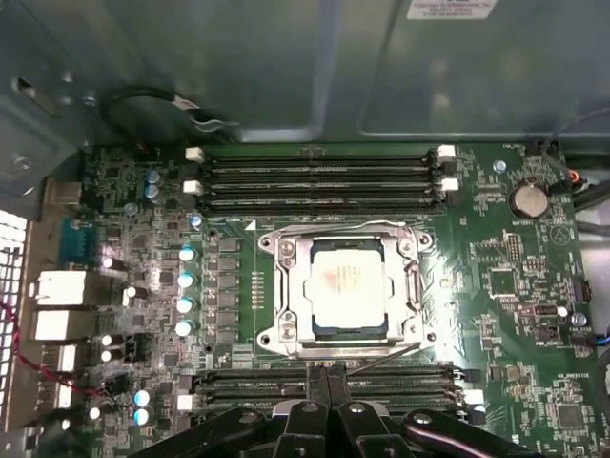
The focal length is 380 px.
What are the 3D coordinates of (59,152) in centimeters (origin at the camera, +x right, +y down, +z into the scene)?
(-11.6, -3.9, 17.7)

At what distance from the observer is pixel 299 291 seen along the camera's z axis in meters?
0.215

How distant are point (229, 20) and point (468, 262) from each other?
0.182m

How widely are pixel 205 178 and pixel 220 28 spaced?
93mm

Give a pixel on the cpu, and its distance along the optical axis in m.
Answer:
(351, 288), 0.215 m

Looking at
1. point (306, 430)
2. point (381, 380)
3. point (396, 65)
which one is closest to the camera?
point (306, 430)

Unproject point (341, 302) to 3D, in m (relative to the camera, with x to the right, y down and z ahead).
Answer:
(0.021, 0.039, 0.213)

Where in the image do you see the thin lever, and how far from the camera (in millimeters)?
(385,359), 213 millimeters

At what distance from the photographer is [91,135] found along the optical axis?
19.7 centimetres

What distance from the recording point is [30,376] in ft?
0.614

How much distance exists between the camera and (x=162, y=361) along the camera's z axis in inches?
8.39

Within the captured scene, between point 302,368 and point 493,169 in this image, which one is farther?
point 493,169

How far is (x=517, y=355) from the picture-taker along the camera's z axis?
21.6 centimetres

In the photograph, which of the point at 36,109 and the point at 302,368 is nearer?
the point at 36,109

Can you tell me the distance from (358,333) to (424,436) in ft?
0.364

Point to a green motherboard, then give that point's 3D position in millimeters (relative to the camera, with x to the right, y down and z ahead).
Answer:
(515,287), at (126, 32, 224)

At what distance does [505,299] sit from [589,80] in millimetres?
122

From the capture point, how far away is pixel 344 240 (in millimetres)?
222

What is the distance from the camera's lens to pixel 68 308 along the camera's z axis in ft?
0.639

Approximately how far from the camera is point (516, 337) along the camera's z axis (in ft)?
0.716
